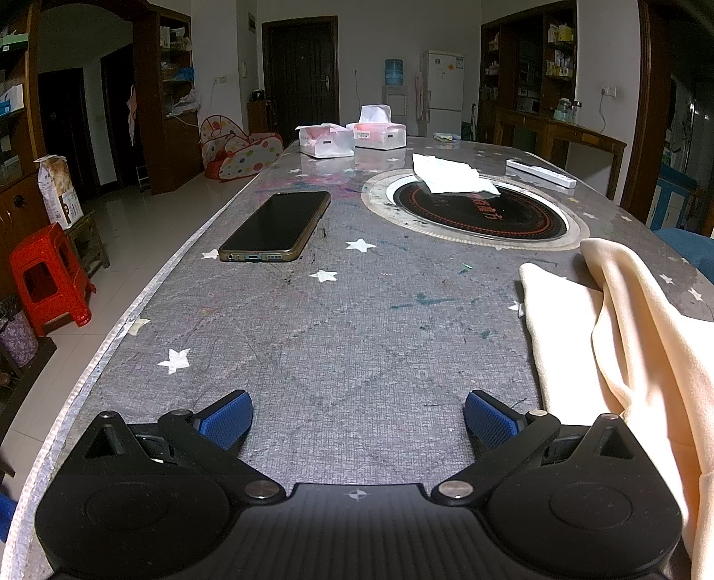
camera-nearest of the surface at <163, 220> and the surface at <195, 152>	The surface at <163, 220>.
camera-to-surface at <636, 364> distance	0.5 ft.
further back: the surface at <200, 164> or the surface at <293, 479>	The surface at <200, 164>.
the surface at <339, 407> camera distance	0.5 ft.
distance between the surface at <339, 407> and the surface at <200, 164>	13.8 ft.
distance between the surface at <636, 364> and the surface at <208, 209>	9.1 ft.
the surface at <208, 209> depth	7.8 ft.
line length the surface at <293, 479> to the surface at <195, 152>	13.8 ft.
